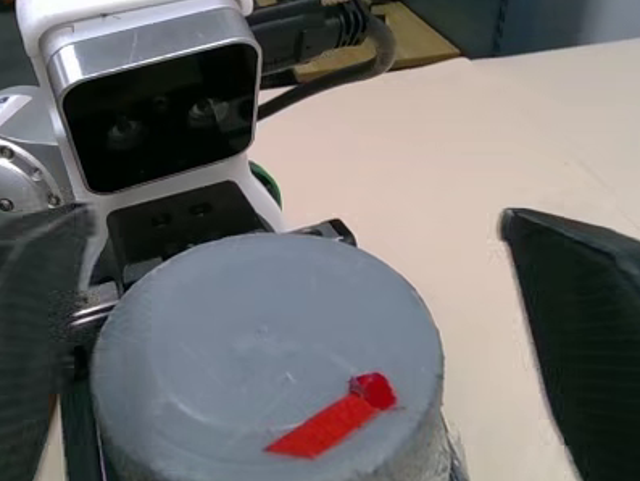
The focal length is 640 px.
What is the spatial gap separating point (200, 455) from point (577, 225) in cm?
5.8

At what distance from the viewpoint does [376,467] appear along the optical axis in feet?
0.236

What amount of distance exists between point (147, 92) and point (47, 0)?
2.6 centimetres

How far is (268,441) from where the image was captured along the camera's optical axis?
74 millimetres

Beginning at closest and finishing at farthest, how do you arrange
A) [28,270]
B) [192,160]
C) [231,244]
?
[28,270], [231,244], [192,160]

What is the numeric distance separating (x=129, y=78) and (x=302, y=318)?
0.059m

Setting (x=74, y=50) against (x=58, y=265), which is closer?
(x=58, y=265)

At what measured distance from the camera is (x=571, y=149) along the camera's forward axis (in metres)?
0.498

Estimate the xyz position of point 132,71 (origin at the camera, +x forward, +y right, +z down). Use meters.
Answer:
(0.115, -0.035, -0.031)

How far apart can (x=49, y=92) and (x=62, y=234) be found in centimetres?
4.7

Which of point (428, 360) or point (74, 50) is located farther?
point (74, 50)

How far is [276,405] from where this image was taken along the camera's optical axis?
0.254 ft

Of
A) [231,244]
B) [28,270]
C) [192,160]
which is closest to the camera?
[28,270]

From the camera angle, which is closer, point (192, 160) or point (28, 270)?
point (28, 270)

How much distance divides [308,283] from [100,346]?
0.031 m

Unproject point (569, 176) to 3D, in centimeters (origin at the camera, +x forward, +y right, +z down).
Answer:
(46.8, 17.2, -4.5)

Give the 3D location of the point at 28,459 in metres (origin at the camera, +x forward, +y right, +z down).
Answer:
(0.070, -0.033, 0.025)

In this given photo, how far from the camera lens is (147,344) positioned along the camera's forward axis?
0.282 feet

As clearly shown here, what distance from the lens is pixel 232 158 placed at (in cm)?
15.2

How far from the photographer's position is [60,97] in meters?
0.113

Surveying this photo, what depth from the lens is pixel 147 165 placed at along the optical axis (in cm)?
13.7

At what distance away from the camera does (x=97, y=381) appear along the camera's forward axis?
83mm
